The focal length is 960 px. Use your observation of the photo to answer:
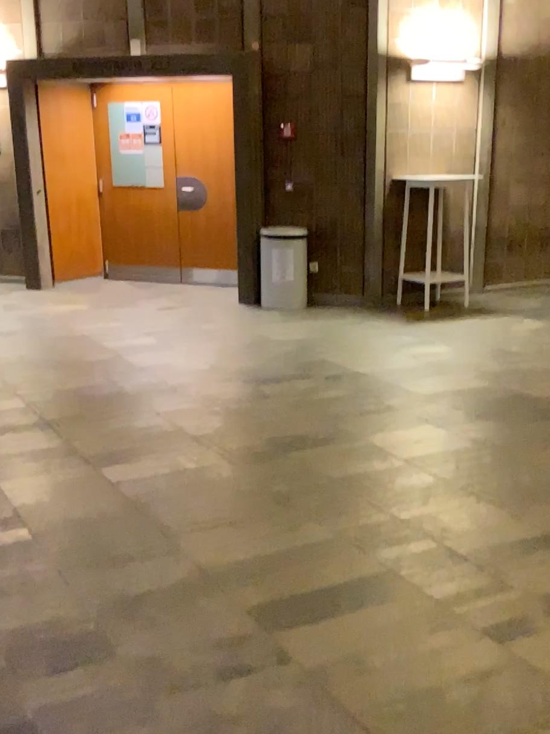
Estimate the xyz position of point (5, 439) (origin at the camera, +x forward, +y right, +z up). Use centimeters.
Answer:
(495, -137, -37)

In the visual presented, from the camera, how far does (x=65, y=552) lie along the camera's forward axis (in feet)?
11.8

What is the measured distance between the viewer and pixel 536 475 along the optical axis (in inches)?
171

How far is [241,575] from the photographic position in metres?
3.40

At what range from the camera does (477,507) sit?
3.99m

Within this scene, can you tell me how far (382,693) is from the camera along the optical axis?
263 cm

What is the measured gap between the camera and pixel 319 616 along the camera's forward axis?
10.1ft

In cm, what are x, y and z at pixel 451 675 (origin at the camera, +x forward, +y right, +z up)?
(272, 51, -89)

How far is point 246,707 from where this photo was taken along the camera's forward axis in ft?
8.48

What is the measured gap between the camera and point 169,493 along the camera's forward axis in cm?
419

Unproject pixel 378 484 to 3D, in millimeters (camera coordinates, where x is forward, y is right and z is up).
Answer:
(4272, 461, -526)

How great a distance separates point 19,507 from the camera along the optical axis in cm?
406
